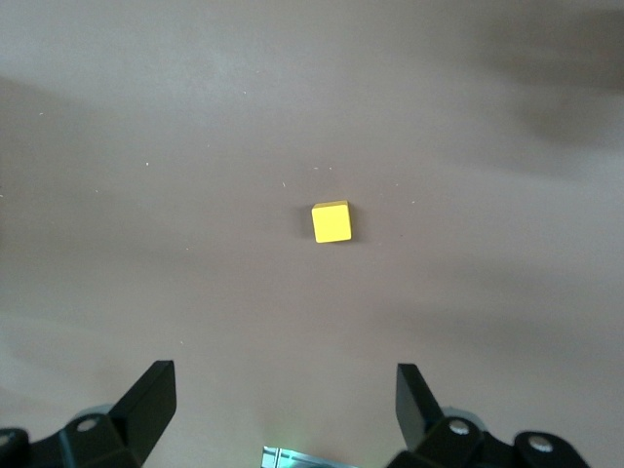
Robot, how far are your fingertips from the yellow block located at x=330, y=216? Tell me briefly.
Right now, the yellow block located at x=330, y=216 is 37.0 centimeters from the gripper tips.
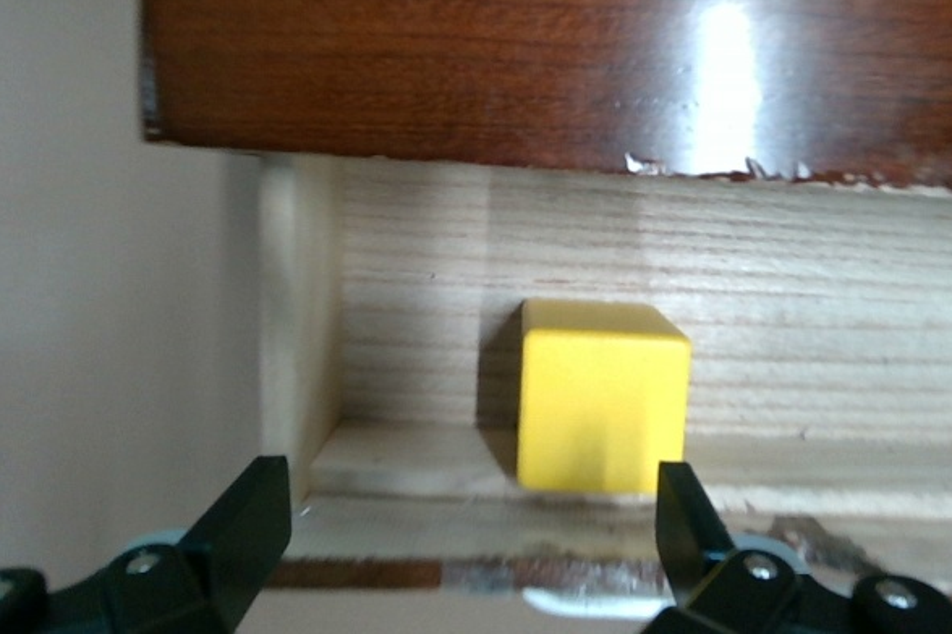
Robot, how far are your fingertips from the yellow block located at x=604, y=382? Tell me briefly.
Right now, the yellow block located at x=604, y=382 is 4.5 centimeters from the gripper tips.
